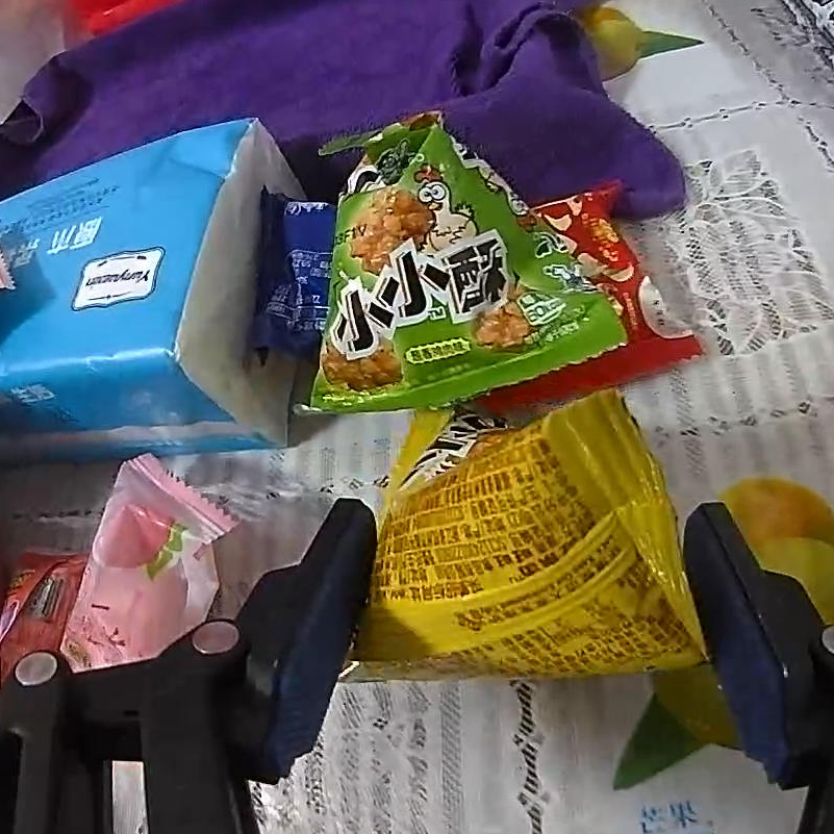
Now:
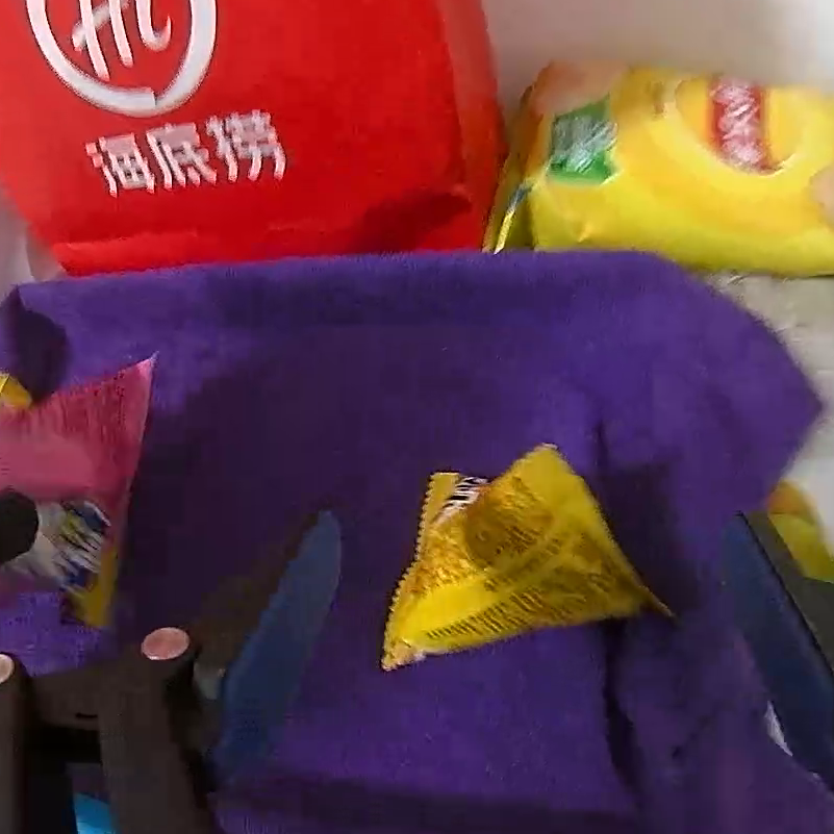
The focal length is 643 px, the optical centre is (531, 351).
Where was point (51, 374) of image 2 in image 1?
[77, 107]
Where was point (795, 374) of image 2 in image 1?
out of view
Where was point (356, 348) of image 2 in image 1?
[309, 14]
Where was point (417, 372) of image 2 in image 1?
[349, 12]
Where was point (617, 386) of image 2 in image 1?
out of view
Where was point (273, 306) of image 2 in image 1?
[252, 2]
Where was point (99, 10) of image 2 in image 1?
out of view
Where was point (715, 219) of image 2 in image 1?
out of view
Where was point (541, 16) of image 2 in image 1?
out of view
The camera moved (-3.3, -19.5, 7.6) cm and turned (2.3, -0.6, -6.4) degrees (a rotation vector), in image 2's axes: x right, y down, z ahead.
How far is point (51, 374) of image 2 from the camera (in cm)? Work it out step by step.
Same point in image 1: (77, 107)
Lens distortion: too large to triangulate
Estimated depth ≈ 25.9 cm
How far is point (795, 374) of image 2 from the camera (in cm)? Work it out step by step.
Same point in image 1: out of view, so can't triangulate
Estimated depth ≈ 21.3 cm
